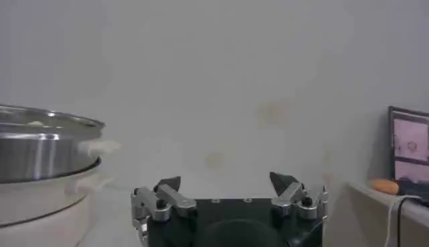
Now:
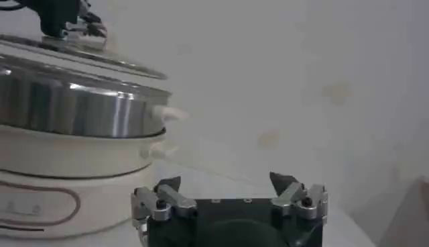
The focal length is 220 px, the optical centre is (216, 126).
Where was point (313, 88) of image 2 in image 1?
[252, 109]
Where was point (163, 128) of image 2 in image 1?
[96, 160]
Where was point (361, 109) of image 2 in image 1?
[295, 125]
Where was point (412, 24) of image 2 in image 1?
[327, 51]
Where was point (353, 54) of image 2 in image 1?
[283, 76]
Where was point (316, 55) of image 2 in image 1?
[252, 78]
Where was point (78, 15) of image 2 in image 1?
out of view
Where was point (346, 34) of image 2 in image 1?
[276, 59]
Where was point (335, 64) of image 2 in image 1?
[269, 86]
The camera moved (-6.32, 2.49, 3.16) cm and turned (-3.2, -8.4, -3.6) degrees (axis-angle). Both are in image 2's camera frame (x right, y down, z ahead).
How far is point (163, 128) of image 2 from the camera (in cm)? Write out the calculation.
In image 1: (96, 160)
Lens distortion: small
With the camera's turn undone = (96, 160) rotated by (3.2, 8.4, 3.6) degrees = (134, 140)
Shift in x = 134 - 163 = -29 px
Pixels from centre = 134 - 216 = -82 px
Depth = (focal length * move right - pixels from centre * move ahead) / shift = (220 * (-6.32) - (-82) * 3.16) / (-29) = (-1390.4 - (-259.12)) / (-29) = -1131.28 / (-29) = 39.0 cm
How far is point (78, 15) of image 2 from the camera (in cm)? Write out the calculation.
In image 1: out of view, so can't triangulate
Depth ≈ 32.6 cm
